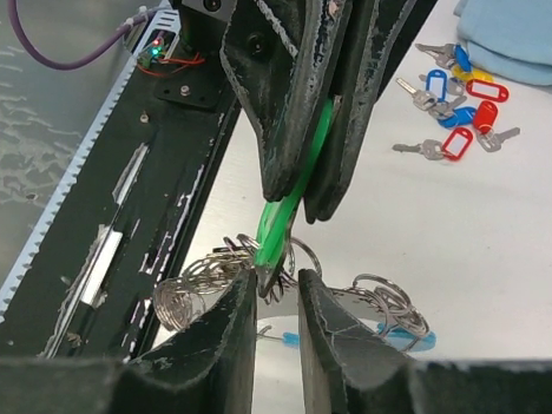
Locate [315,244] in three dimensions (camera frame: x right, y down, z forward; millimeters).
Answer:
(36, 35, 422)

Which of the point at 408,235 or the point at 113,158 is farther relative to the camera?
the point at 113,158

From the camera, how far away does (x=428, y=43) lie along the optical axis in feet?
1.834

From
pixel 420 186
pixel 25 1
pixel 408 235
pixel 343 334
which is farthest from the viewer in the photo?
pixel 25 1

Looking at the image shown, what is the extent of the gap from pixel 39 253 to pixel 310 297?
364mm

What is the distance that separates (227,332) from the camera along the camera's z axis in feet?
0.299

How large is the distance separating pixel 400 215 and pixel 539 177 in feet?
0.519

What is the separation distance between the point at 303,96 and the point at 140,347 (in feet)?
1.061

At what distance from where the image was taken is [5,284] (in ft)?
1.283

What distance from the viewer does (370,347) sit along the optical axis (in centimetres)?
8.3

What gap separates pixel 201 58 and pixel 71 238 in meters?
0.241

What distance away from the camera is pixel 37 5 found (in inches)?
22.47

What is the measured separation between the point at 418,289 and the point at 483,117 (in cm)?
21.9

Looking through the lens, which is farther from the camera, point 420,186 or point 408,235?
point 420,186

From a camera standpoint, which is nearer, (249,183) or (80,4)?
(249,183)

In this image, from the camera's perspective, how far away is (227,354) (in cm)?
8.0

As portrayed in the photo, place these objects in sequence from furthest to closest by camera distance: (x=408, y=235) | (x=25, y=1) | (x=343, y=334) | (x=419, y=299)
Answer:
(x=25, y=1)
(x=408, y=235)
(x=419, y=299)
(x=343, y=334)

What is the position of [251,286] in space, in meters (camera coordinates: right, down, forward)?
(-0.007, 0.022, 0.125)

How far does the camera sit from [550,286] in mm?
407

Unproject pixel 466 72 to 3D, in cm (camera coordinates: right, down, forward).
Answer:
(21.9, -15.4, 52.8)

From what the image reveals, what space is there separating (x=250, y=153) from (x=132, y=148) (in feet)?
0.387

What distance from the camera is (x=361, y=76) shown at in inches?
4.12

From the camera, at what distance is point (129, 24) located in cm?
54.7
